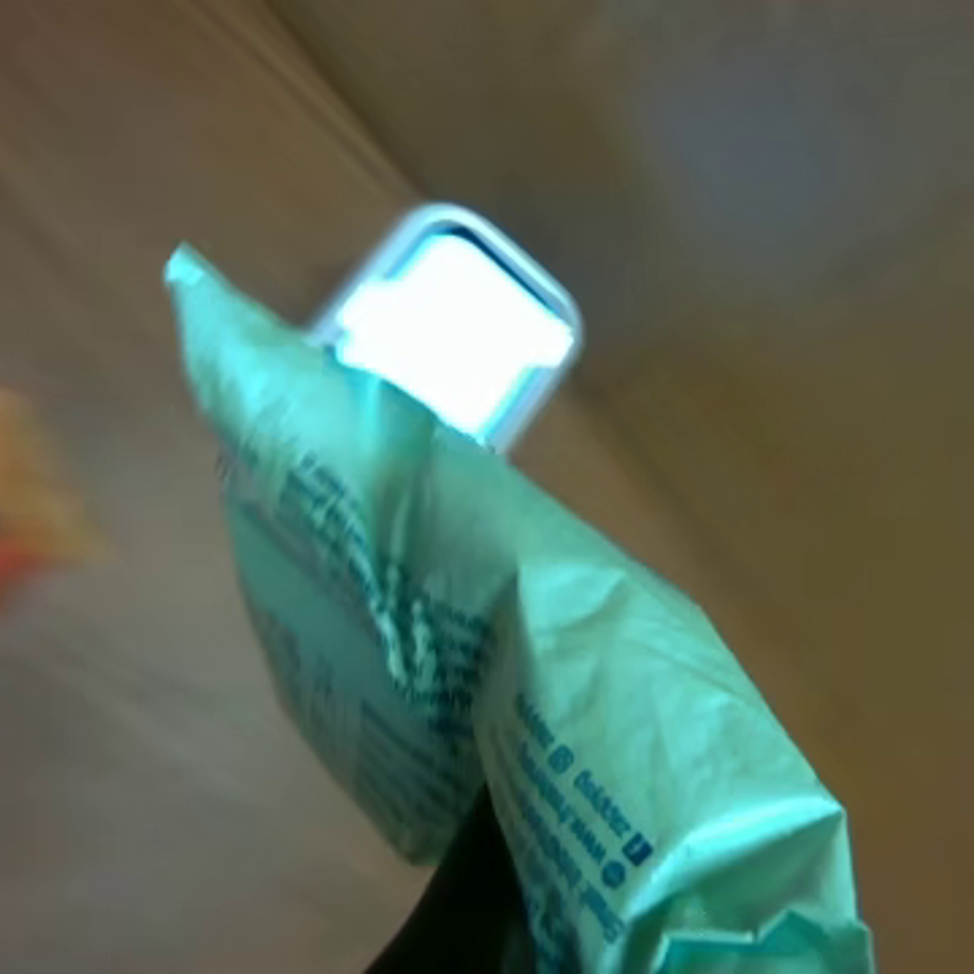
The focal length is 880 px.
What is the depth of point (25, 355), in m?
0.340
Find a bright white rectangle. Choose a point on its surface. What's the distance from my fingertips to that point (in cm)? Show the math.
Where the fingertips would meet: at (593, 805), depth: about 9.5 cm
Bright white rectangle: at (447, 309), depth: about 36.8 cm
Forward = object depth - fingertip depth = 36.8 - 9.5 = 27.3 cm
Right of the fingertips: about -6.2 cm
Down from the fingertips: about -10.7 cm
Total distance = sqrt(forward^2 + right^2 + down^2) = sqrt(27.3^2 + (-6.2)^2 + (-10.7)^2) = 30.0 cm
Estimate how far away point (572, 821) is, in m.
0.066
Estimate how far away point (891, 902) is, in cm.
54.0
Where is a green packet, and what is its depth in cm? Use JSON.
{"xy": [523, 707], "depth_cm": 7.1}
